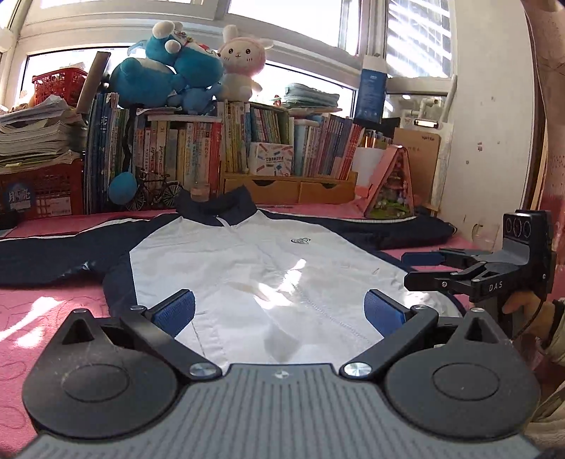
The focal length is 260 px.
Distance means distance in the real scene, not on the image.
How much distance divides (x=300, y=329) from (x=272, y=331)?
3.0 cm

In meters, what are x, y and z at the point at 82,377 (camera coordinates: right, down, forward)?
(-0.048, 0.037, 0.043)

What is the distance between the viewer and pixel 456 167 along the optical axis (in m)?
0.73

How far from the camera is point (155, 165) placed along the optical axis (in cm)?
60.0

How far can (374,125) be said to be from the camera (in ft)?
2.89

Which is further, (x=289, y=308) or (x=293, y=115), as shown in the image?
(x=293, y=115)

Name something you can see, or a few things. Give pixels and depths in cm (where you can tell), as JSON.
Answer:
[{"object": "pink model house", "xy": [392, 184], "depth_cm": 77.1}, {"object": "pink bedspread", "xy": [53, 311]}, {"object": "white wall", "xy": [494, 141], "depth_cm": 59.1}, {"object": "small bicycle model", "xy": [155, 192], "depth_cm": 61.0}, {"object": "red crate", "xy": [42, 192]}, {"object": "white jacket", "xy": [247, 261], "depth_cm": 38.1}]

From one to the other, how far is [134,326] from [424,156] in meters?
0.97

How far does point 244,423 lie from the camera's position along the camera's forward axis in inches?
1.60

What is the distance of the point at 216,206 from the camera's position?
62.6cm

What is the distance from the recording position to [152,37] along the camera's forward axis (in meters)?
0.47

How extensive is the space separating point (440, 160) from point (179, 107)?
0.84m

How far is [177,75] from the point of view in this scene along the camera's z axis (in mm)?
554

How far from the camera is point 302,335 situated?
242 mm

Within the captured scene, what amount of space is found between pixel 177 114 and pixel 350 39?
34.37 inches

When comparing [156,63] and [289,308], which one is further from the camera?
[156,63]

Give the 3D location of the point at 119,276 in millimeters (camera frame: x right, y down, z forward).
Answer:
(-197, 59, 276)

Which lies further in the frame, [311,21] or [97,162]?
[311,21]
